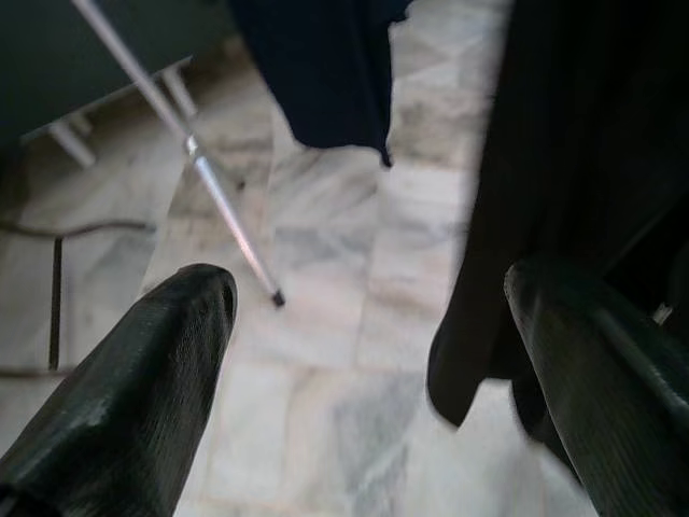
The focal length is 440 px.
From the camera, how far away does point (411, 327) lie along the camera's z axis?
828 millimetres

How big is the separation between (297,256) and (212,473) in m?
0.462

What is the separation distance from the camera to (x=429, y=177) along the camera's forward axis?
3.401 ft

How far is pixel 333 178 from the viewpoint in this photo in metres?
1.113

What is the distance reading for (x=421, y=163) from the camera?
1072mm

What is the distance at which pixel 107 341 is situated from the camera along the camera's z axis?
6.6 cm

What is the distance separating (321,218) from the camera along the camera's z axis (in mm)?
1039

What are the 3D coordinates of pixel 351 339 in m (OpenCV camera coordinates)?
(0.005, 0.157, 0.838)

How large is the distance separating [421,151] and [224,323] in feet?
3.495

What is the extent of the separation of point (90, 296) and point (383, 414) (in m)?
0.785

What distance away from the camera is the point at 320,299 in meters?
0.900

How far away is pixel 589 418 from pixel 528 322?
0.081 feet

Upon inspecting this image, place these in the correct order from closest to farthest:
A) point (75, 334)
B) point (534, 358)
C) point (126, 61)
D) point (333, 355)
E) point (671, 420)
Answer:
point (671, 420) < point (534, 358) < point (126, 61) < point (333, 355) < point (75, 334)

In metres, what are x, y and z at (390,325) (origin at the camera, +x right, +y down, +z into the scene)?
(0.080, 0.130, 0.840)

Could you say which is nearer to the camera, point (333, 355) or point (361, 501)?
point (361, 501)

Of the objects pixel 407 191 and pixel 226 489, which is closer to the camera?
pixel 226 489

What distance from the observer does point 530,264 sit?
9.3 cm
